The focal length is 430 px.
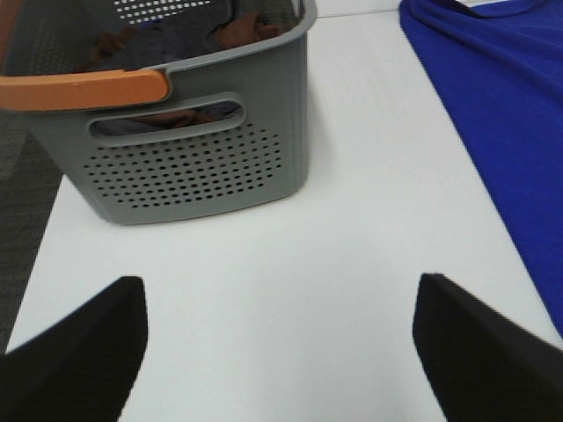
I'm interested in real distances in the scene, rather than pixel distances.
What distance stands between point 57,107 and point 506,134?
1.506 feet

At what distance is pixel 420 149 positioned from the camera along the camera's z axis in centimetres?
49.6

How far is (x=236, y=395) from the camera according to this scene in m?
0.340

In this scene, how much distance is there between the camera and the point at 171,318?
385mm

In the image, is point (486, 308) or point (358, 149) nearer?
point (486, 308)

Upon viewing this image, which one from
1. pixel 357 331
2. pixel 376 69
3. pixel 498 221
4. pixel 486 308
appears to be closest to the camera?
pixel 486 308

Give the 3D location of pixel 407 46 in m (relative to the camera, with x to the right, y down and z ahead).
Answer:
(0.183, -0.209, 0.627)

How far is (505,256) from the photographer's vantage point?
0.402 metres

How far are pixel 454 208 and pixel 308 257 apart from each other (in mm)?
158

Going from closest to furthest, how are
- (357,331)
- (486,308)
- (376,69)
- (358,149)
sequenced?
1. (486,308)
2. (357,331)
3. (358,149)
4. (376,69)

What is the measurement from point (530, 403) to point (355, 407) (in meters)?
0.287

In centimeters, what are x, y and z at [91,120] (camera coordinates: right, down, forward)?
(-13.9, -5.3, 32.3)

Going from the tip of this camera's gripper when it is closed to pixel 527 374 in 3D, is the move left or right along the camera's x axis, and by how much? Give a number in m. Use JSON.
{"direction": "right", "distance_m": 0.041}

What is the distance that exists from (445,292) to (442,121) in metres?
0.458

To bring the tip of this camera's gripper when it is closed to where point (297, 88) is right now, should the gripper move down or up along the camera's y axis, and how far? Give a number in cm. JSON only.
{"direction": "up", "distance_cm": 11.7}

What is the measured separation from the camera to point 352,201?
45.5 centimetres

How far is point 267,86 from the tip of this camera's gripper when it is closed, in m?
0.245

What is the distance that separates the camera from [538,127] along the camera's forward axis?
50.6 centimetres

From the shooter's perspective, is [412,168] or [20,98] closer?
[20,98]

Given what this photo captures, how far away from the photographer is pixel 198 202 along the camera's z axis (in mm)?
426

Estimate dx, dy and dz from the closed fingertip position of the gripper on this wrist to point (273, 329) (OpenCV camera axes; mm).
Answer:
(-6, 86, 251)

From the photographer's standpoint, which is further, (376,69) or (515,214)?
(376,69)

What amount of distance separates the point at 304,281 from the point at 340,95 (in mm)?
274

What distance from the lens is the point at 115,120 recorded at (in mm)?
400

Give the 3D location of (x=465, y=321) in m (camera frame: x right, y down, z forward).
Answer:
(0.040, 0.028, 0.093)

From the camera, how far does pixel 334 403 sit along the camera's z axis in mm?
331

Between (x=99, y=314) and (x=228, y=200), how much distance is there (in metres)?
0.343
